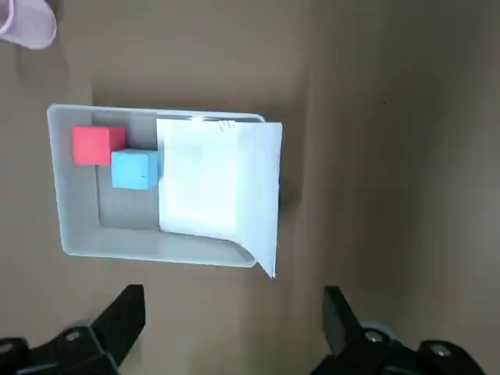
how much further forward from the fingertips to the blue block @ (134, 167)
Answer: around 34.4 cm
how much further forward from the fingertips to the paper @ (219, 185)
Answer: around 40.9 cm
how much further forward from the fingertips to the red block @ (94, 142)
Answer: around 34.0 cm
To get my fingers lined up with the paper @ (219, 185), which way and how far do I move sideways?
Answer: left: 5.7 cm
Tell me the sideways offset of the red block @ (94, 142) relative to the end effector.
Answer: left: 25.0 cm
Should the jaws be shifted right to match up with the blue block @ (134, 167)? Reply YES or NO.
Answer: NO
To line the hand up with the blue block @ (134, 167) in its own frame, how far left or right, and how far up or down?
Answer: left: 18.8 cm and up: 4.7 cm
